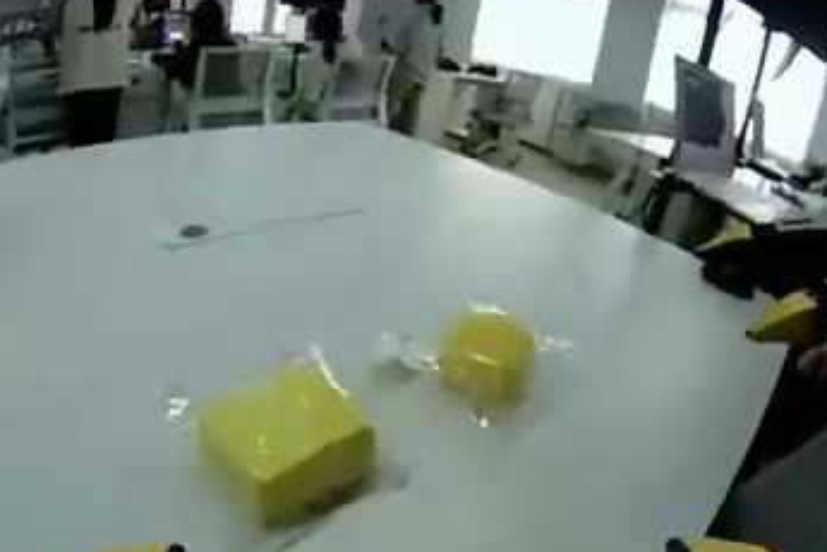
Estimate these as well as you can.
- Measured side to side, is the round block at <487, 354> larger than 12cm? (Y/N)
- N
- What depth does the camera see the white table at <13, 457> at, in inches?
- 9.5in
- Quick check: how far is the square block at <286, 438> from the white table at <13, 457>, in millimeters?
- 200mm
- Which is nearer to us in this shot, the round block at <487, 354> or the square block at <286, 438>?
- The square block
